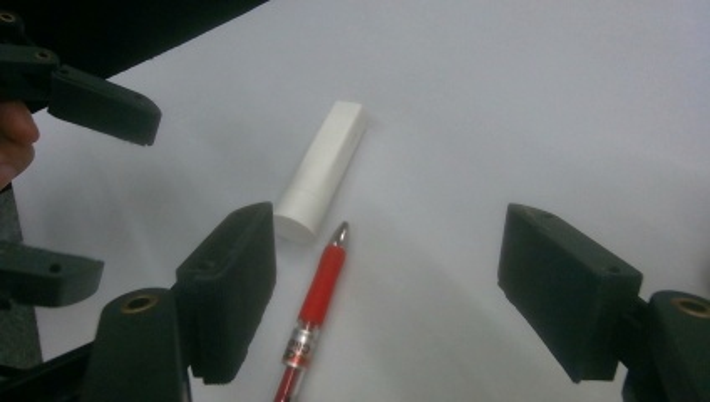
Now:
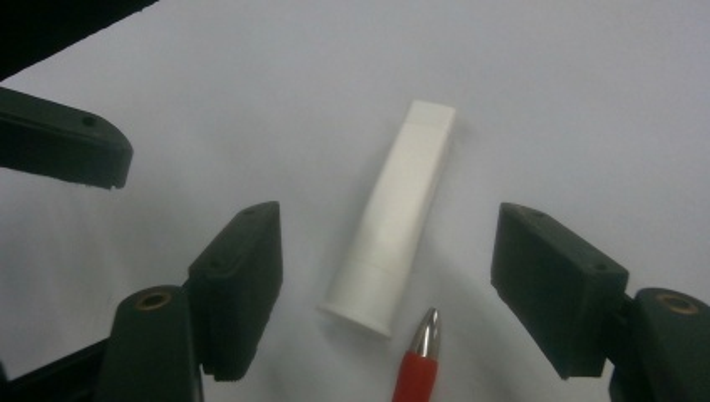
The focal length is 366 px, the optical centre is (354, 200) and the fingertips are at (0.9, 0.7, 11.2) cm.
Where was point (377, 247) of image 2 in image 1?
[307, 179]
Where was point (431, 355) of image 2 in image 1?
[341, 246]
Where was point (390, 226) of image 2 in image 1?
[316, 167]
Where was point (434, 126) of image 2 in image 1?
[347, 115]
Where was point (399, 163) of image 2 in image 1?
[323, 135]
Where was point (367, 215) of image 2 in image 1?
[302, 163]
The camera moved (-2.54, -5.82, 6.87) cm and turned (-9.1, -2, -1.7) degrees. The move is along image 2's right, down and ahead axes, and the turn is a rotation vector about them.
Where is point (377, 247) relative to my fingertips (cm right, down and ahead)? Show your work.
In image 1: (307, 179)
Lens distortion: small
Without the rotation = (307, 179) rotated by (9.1, 2, 1.7) degrees = (321, 119)
Disparity in y = 119 − 247 = -128 px
Pixels from centre = 119 − 200 = -81 px
Depth = (focal length × move down − pixels from centre × move ahead) / disparity = (366 × (-5.82) − (-81) × 6.87) / (-128) = (-2130.12 − (-556.47)) / (-128) = -1573.65 / (-128) = 12.3 cm
Right of the camera = (x − centre x) × depth / focal length = (377 − 354) × 12.3 / 366 = 0.8 cm
Down from the camera = (y − centre y) × depth / focal length = (247 − 200) × 12.3 / 366 = 1.6 cm
Offset = (right, down, depth) − fingertips = (0.8, 1.6, 12.3) − (0.9, 0.7, 11.2) = (-0.1, 0.9, 1.1) cm
Between the fingers? maybe
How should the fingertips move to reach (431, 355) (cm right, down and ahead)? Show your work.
In image 1: (341, 246)
Lens distortion: small
Without the rotation = (341, 246) rotated by (9.1, 2, 1.7) degrees = (353, 187)
Disparity in y = 187 − 355 = -168 px
Pixels from centre = 187 − 200 = -13 px
Depth = (focal length × move down − pixels from centre × move ahead) / disparity = (366 × (-5.82) − (-13) × 6.87) / (-168) = (-2130.12 − (-89.31)) / (-168) = -2040.81 / (-168) = 12.1 cm
Right of the camera = (x − centre x) × depth / focal length = (431 − 354) × 12.1 / 366 = 2.5 cm
Down from the camera = (y − centre y) × depth / focal length = (355 − 200) × 12.1 / 366 = 5.1 cm
Offset = (right, down, depth) − fingertips = (2.5, 5.1, 12.1) − (0.9, 0.7, 11.2) = (1.6, 4.4, 0.9) cm
Between the fingers? no
